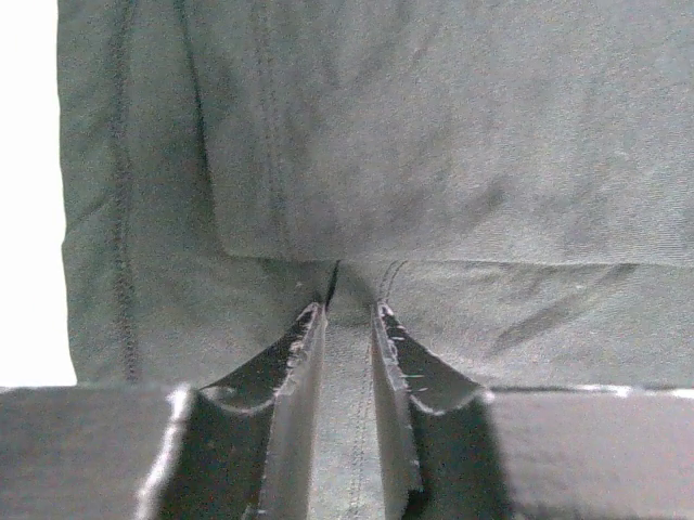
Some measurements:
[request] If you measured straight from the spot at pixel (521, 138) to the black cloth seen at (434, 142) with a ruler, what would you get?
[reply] 2.9cm
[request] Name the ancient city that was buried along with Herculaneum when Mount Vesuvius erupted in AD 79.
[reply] Pompeii
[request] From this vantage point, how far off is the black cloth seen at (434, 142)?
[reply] 13.1cm
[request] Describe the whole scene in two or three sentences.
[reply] A dark grey piece of fabric with stitched seams fills most of the view, with one layer lying over another. Two dark gripper fingers reach in from the bottom edge, close to the fabric. A bright white area is visible along the left side.
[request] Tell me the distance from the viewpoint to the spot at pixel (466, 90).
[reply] 12.9cm
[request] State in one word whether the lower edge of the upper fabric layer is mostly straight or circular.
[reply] Straight
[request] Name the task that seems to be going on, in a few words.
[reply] Handling or folding fabric
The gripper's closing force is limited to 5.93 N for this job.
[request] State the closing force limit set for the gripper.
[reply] The gripper's closing force is limited to 5.93 N.
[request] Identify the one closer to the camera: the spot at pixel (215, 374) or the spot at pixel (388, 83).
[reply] the spot at pixel (388, 83)
